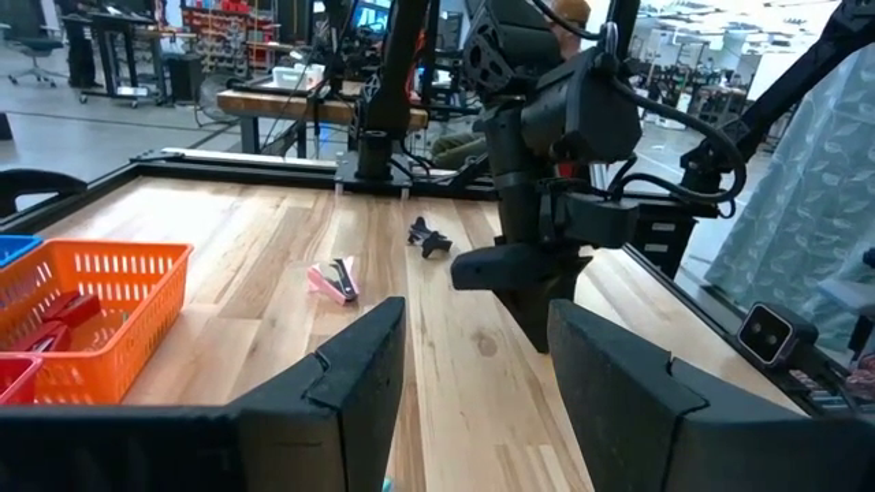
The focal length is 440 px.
Stitching this image onto the right end of a panorama, would the blue basket at x=17, y=245 sit nearer the stitch line than the far edge? Format: JSON
=> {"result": "yes"}
To turn away from the blue basket at x=17, y=245, should the wrist camera pan left or right? Format: JSON
=> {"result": "right"}
